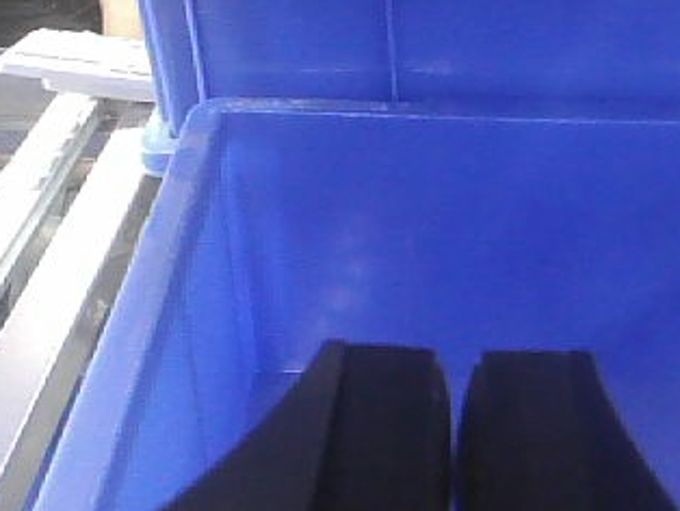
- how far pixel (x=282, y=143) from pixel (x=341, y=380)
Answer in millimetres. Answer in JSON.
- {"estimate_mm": 437}
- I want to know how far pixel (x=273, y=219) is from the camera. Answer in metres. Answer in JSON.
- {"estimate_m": 0.565}
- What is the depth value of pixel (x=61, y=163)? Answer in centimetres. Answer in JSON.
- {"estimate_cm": 91.8}
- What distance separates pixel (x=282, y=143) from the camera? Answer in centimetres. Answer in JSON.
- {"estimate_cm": 54.3}
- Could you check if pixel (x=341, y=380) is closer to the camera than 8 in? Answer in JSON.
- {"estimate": true}
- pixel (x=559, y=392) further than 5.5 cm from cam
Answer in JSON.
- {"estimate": true}
